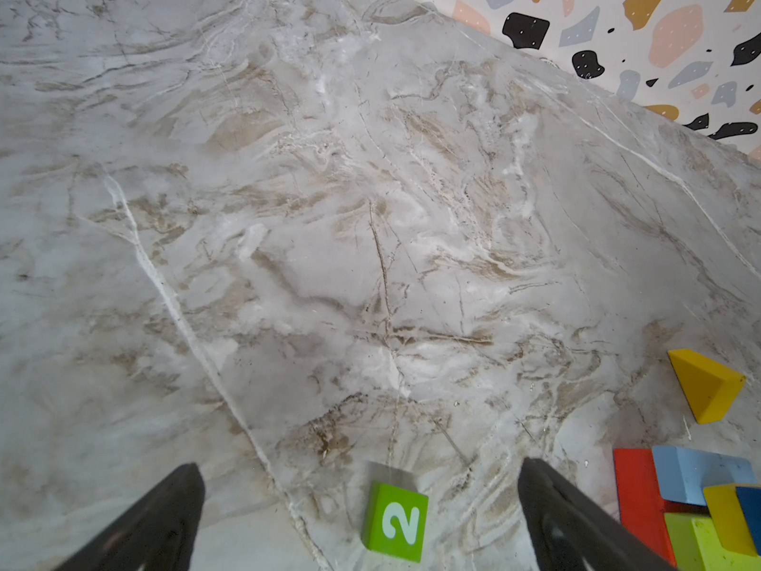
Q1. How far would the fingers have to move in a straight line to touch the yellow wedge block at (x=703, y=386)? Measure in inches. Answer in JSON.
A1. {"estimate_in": 12.6}

